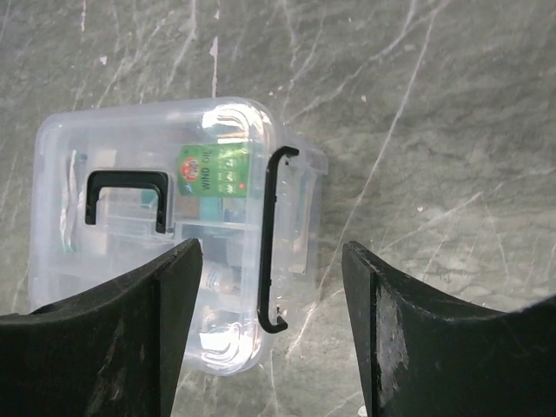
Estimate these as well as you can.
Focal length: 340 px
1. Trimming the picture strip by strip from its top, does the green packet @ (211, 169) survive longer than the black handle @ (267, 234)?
no
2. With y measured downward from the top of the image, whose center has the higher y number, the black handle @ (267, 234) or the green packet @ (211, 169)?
the black handle
